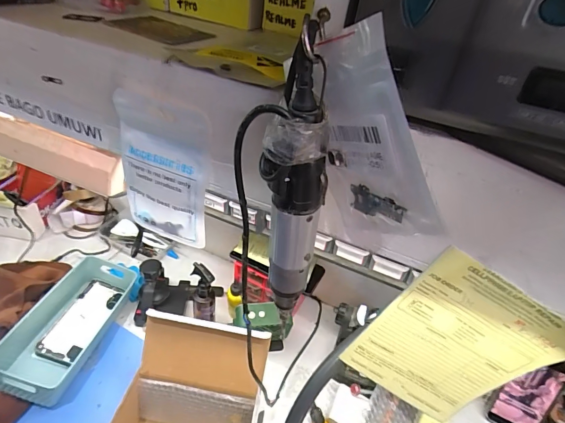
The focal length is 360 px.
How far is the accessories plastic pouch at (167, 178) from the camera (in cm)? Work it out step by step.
Edge pixels: (117, 89), (202, 247)
True size across the view ≈ 14.9 cm
Size in pixels = sqrt((202 - 117)^2 + (247 - 89)^2) = 179 px
Depth = focal length * true size / size in pixels = 360 * 14.9 / 179 = 30.0 cm
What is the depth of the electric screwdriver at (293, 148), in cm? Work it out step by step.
Edge pixels: (304, 18), (301, 294)
True size across the view ≈ 17.2 cm
Size in pixels = sqrt((304 - 301)^2 + (294 - 18)^2) = 276 px
Depth = focal length * true size / size in pixels = 360 * 17.2 / 276 = 22.4 cm
